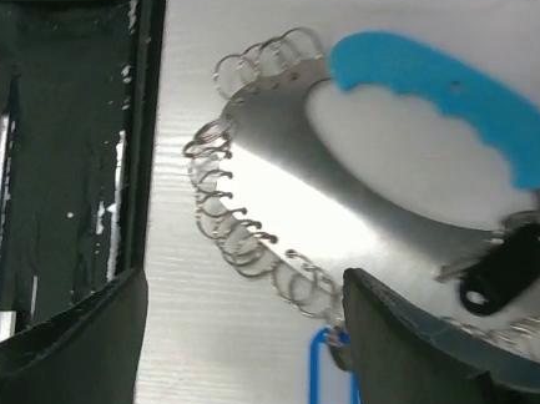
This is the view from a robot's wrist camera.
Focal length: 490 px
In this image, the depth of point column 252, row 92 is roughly 23.7 cm.
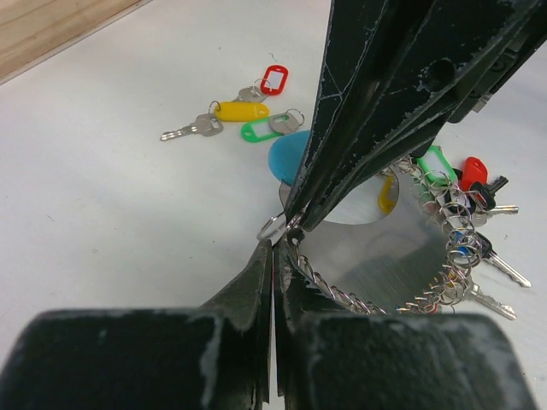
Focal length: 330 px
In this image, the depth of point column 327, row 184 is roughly 12.8 cm.
